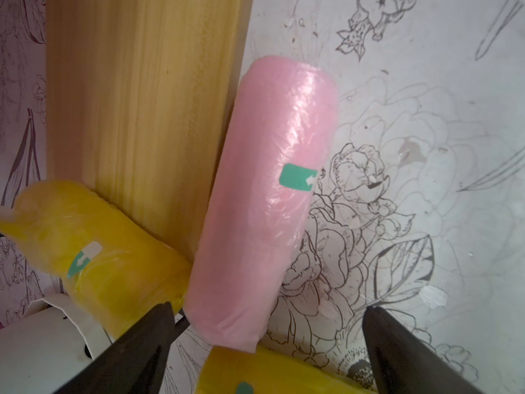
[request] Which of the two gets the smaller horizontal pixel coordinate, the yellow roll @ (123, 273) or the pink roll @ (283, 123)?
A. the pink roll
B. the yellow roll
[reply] B. the yellow roll
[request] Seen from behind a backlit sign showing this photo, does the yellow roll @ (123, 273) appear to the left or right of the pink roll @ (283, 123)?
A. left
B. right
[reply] B. right
